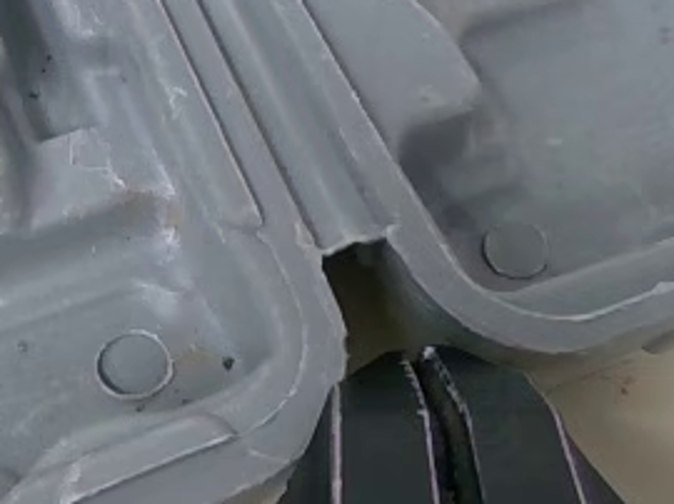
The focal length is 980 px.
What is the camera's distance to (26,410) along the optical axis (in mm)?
100

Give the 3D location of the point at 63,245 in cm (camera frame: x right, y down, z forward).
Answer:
(-2.9, -0.1, 10.6)

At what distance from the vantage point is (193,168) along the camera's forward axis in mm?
103

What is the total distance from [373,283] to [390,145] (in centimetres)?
1.6

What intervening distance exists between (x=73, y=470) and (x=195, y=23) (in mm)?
53

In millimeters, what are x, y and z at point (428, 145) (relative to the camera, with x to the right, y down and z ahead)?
(10, -12, 114)

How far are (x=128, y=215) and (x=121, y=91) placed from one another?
15 mm

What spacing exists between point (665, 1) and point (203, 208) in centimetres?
7.9

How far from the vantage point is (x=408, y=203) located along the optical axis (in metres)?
0.10

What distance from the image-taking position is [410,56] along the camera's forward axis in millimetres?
114

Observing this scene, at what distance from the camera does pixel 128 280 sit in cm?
10.8

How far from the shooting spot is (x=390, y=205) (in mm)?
98

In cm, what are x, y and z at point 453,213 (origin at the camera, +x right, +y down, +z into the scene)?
(1.3, -0.4, 11.6)

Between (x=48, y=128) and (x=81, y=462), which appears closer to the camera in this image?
(x=81, y=462)

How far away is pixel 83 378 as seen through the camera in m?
0.10

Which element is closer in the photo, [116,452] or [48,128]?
[116,452]

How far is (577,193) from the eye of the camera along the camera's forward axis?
12.2 cm

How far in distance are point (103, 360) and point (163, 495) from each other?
0.03 m

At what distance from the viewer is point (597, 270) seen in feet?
0.33
